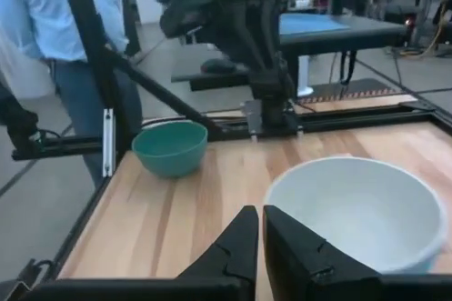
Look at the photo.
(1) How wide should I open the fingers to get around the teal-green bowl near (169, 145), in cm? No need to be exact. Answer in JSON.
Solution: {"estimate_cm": 14}
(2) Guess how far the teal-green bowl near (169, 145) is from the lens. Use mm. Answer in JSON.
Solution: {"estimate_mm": 641}
